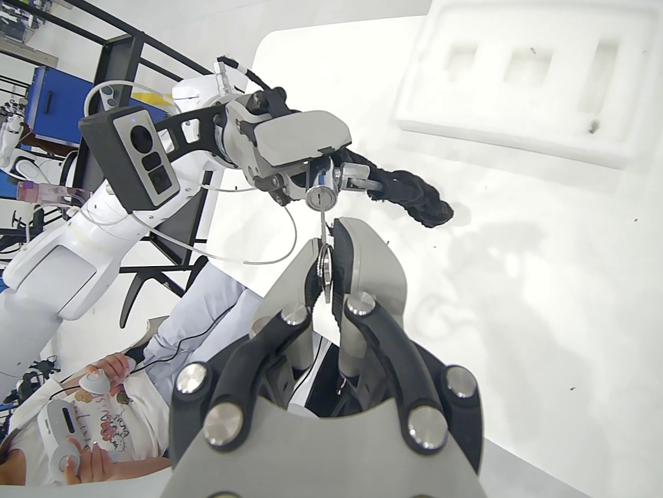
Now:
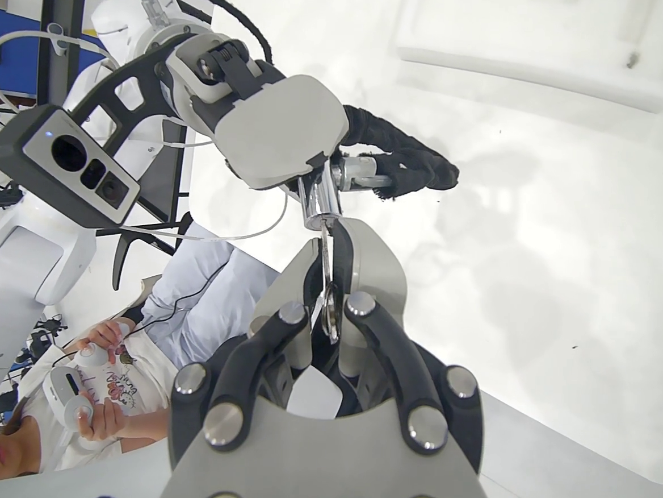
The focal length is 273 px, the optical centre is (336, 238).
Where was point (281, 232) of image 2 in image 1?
hidden
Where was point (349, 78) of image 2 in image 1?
[358, 142]
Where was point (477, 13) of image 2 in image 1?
[461, 94]
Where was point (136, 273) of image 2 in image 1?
[143, 315]
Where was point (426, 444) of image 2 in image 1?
on the gripper
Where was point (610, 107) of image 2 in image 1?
[580, 166]
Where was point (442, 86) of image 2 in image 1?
[435, 150]
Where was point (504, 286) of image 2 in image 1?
[499, 327]
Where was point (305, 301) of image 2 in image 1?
on the gripper
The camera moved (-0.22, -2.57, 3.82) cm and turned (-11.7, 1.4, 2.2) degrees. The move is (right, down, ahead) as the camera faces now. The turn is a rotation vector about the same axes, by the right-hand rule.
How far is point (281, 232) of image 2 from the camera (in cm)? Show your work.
In image 1: hidden, so can't triangulate
Estimated depth ≈ 53.6 cm
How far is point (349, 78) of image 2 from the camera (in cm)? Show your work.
In image 1: (358, 142)
Lens distortion: small
With the camera's turn undone = (358, 142) rotated by (11.7, -1.4, -2.2) degrees = (348, 73)
Shift in y = 73 - 78 = -5 px, too small to triangulate
Estimated depth ≈ 42.0 cm
